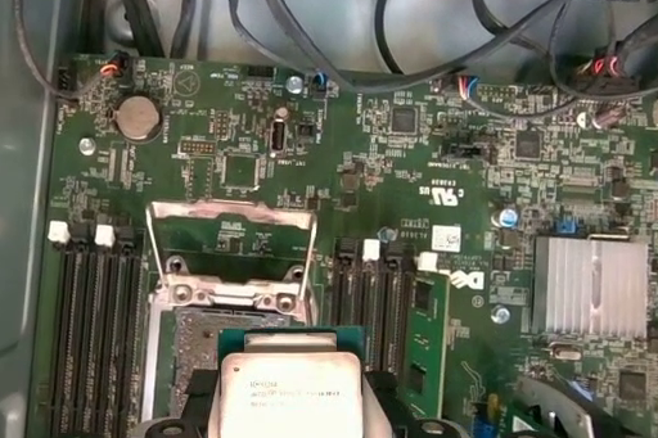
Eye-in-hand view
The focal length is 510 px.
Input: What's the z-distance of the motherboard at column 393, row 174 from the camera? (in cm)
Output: Approximately 23 cm.
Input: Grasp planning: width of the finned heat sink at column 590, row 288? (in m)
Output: Just about 0.05 m.
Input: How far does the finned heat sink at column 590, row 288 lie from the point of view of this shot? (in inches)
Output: Somewhere near 9 in.
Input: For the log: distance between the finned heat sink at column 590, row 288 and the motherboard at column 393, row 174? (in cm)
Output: The distance is about 10 cm.
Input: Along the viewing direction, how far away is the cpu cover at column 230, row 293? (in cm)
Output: Roughly 22 cm from the viewpoint.
